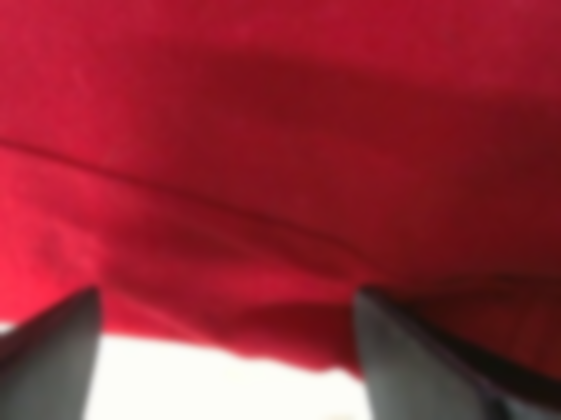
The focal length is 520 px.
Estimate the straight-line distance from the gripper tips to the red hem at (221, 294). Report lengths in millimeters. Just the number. 3
